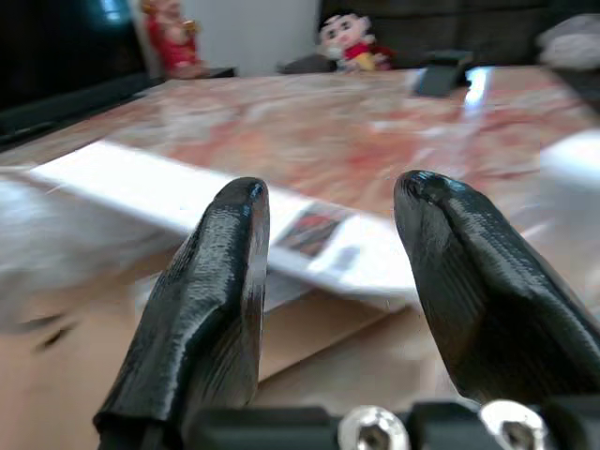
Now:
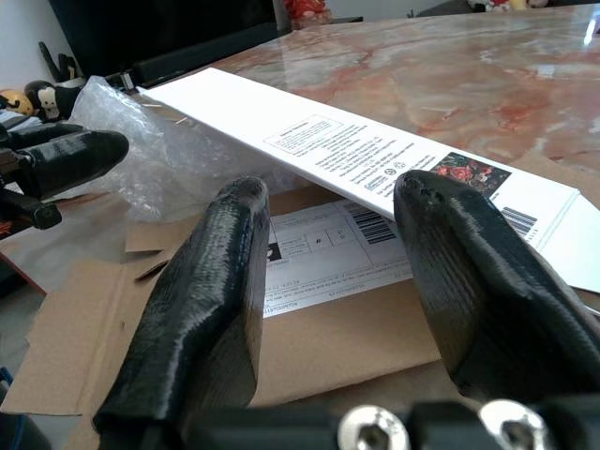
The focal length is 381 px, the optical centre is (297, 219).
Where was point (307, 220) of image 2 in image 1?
hidden
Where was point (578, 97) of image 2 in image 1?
[400, 147]
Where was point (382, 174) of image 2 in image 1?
hidden
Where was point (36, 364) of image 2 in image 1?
out of view
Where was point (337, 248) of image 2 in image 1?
hidden
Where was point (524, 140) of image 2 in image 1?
[365, 183]
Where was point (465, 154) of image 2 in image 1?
[314, 203]
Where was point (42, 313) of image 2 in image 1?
out of view
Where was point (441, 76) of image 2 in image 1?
[303, 130]
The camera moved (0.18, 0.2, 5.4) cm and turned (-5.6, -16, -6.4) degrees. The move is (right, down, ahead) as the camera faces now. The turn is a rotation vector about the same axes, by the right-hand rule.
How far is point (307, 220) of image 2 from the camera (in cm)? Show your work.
Match in image 1: hidden, so can't triangulate
Depth by eye ≈ 21.7 cm
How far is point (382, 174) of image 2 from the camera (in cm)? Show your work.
Match in image 1: hidden, so can't triangulate
Depth by eye ≈ 16.4 cm
